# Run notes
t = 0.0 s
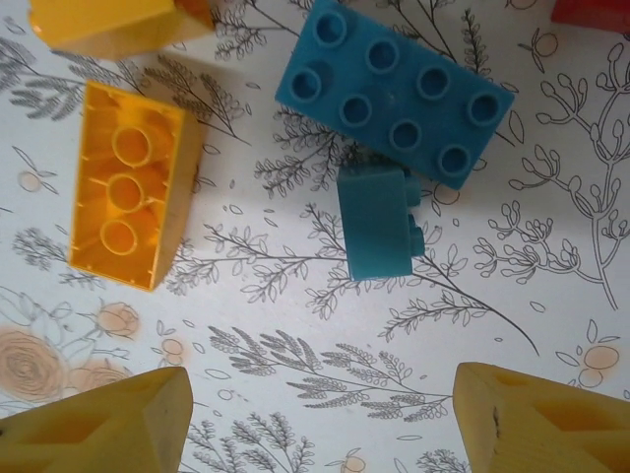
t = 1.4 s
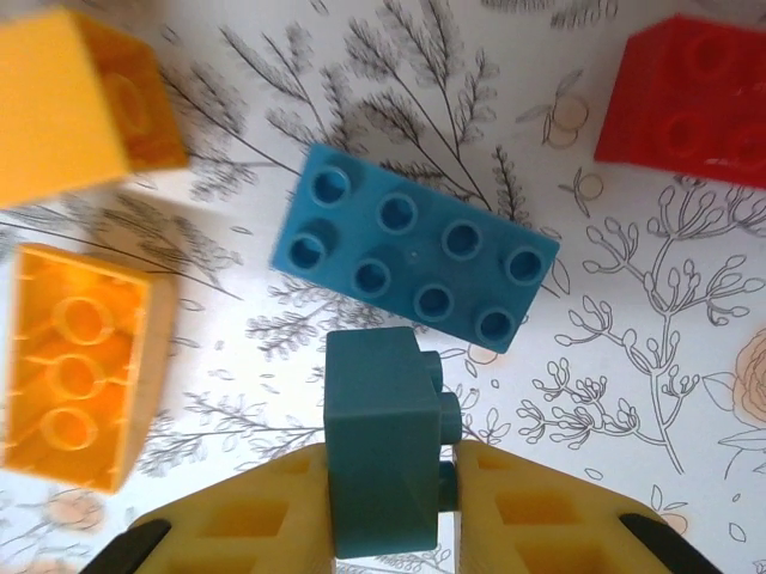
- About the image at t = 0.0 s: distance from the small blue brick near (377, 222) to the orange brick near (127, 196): 8.3 cm
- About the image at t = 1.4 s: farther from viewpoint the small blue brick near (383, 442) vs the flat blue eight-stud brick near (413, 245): The flat blue eight-stud brick
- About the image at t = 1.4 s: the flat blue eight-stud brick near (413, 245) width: 3.1 cm
